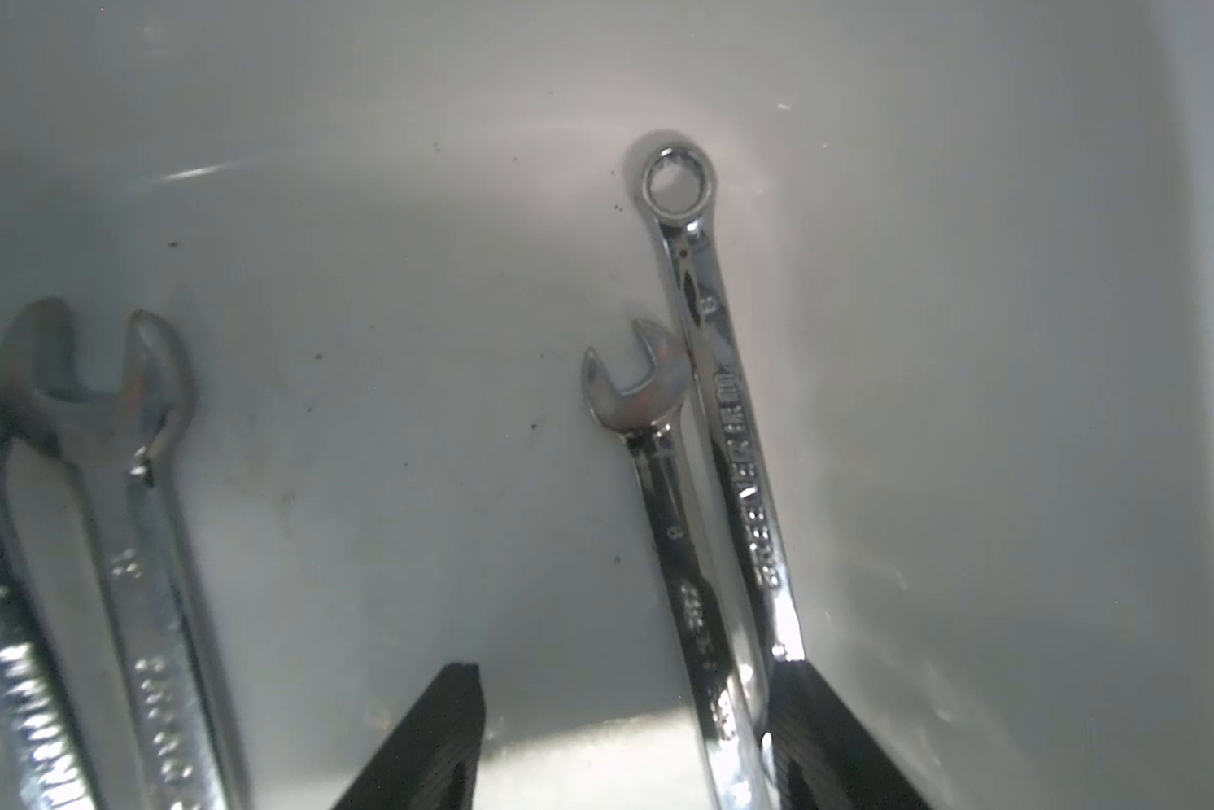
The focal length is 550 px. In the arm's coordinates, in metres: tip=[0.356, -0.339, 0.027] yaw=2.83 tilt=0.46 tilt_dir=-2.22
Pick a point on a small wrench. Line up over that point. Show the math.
Small wrench: pixel (42, 766)
Going straight down, the gripper lands at: (619, 641)
Gap right in the picture: about -0.096 m
Gap up in the picture: about -0.011 m
Picture right, in the arm's axes = (cos(yaw), sin(yaw)) = (cos(2.83), sin(2.83)) = (-0.952, 0.307)
Picture up, in the arm's axes = (-sin(yaw), cos(yaw)) = (-0.307, -0.952)
Move = gap right * picture right + gap up * picture up = -0.096 * (-0.952, 0.307) + (-0.011) * (-0.307, -0.952) = (0.095, -0.019) m
Goal = tip + move = (0.356, -0.339) + (0.095, -0.019) = (0.451, -0.358) m
Length of the move = sqrt(0.095^2 + (-0.019)^2) = 0.097 m
Lined up before moving (within 0.02 m)? 0.097 >= 0.02, so no
